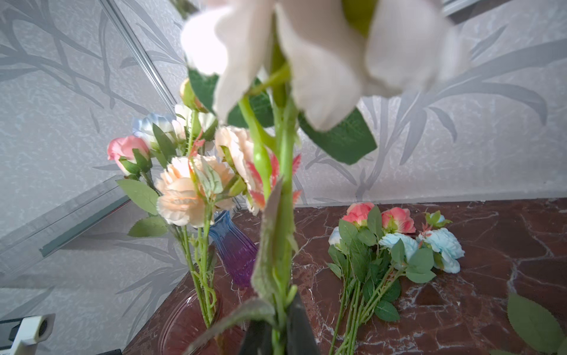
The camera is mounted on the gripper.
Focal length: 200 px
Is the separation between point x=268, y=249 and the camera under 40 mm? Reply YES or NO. NO
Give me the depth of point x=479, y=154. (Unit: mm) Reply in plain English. About 441 mm from the camera.
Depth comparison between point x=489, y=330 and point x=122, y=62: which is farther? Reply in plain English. The farther one is point x=122, y=62.
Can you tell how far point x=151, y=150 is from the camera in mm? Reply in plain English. Roughly 319 mm from the viewpoint.
